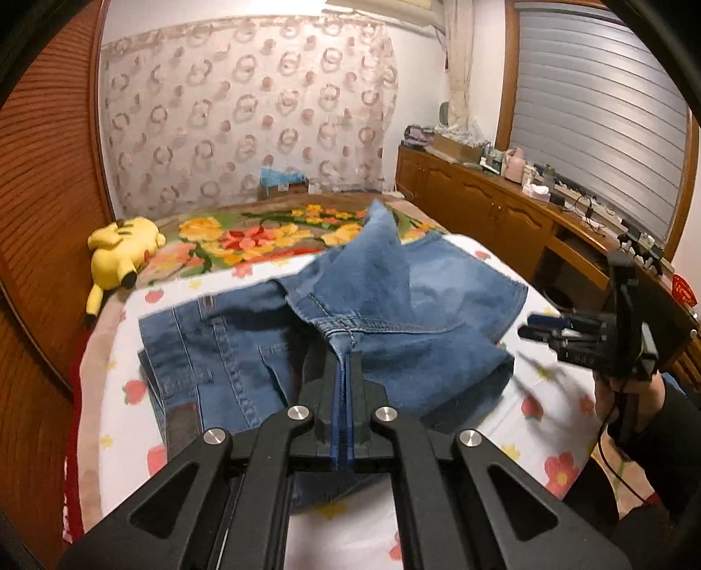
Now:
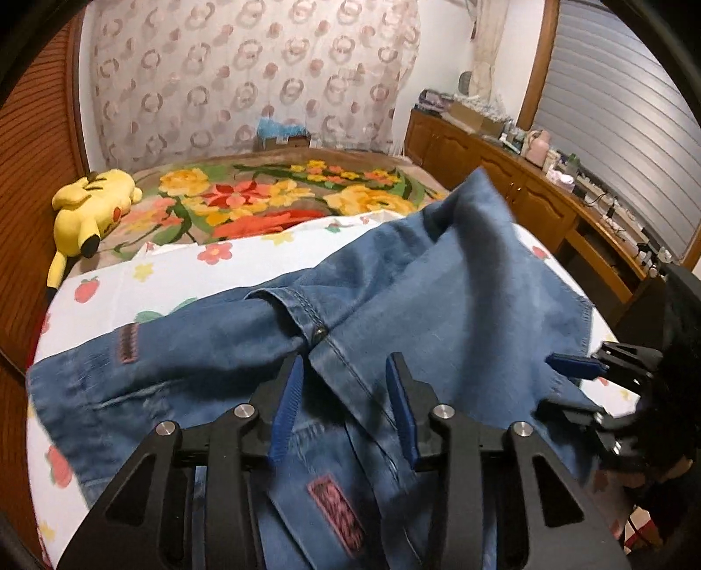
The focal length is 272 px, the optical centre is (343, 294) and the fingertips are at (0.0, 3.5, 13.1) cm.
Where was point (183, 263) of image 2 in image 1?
[222, 278]
